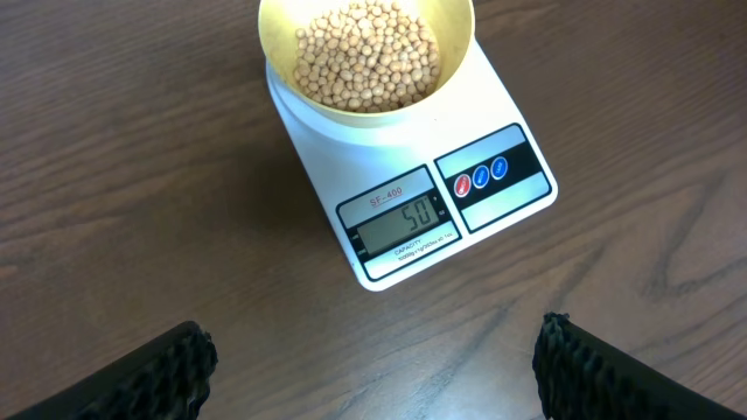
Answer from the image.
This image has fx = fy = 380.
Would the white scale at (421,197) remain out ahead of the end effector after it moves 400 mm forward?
no
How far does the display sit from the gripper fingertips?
159 mm
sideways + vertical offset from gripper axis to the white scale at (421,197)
right 30 mm and down 31 mm
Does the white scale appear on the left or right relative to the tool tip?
right
